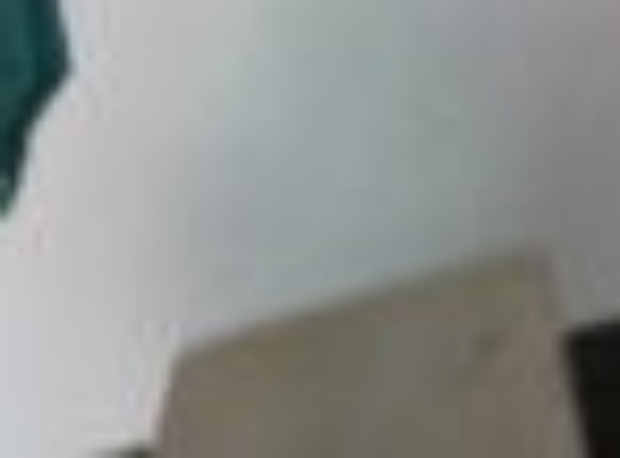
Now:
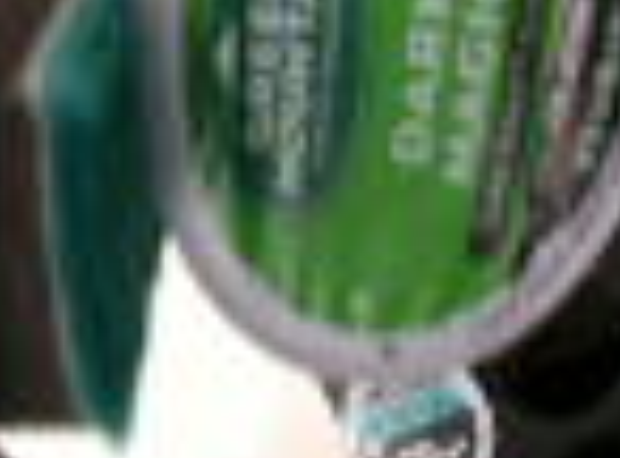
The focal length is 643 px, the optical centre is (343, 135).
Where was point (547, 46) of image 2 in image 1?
out of view
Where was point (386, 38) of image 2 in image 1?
out of view
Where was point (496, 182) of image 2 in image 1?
out of view
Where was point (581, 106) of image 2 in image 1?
out of view
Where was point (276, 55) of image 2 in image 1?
out of view
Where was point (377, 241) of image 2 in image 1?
out of view
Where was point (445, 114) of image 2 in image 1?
out of view
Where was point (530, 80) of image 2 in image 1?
out of view
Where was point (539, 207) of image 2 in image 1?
out of view
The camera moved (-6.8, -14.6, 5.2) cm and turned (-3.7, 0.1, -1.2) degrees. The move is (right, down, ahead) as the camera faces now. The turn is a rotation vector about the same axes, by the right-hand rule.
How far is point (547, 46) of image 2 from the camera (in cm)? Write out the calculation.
In image 1: out of view, so can't triangulate
Estimated depth ≈ 9.2 cm
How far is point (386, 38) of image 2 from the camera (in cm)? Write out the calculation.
In image 1: out of view, so can't triangulate
Estimated depth ≈ 8.6 cm
